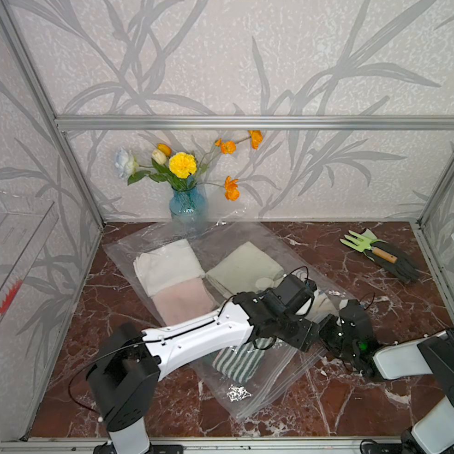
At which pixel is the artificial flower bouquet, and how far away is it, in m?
(181, 170), 0.923 m
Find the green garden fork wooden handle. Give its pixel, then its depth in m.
(378, 252), 1.117 m
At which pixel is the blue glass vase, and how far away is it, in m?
(185, 206), 1.128 m
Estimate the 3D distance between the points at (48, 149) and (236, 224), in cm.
61.7
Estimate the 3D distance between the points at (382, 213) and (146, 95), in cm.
89.9
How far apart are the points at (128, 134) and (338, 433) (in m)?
0.982
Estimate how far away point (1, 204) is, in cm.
79.0
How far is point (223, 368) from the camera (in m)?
0.856
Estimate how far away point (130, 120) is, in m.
0.968
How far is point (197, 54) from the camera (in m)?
0.849
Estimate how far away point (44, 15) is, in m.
0.775
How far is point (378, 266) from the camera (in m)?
1.103
